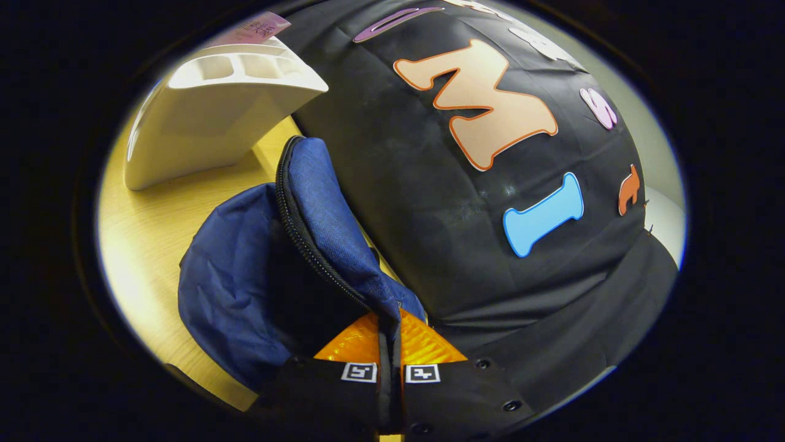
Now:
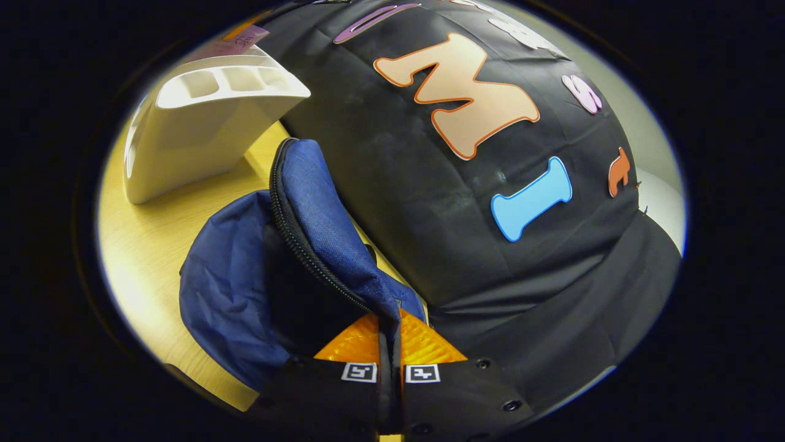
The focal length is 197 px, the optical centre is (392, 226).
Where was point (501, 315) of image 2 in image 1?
[502, 330]
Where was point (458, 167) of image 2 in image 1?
[472, 178]
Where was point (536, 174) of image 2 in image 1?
[550, 190]
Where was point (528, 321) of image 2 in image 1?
[528, 337]
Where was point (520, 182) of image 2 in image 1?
[533, 197]
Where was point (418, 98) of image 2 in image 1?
[437, 103]
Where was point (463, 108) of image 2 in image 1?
[483, 117]
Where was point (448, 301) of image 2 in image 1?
[450, 314]
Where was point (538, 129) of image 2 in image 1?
[555, 143]
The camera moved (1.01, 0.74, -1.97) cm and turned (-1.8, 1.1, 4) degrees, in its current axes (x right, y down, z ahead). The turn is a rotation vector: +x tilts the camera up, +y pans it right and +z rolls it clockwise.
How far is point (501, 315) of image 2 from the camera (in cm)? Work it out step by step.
In image 1: (502, 330)
Lens distortion: too large to triangulate
Estimated depth ≈ 59.1 cm
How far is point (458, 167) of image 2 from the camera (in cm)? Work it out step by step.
In image 1: (472, 178)
Lens distortion: too large to triangulate
Estimated depth ≈ 42.8 cm
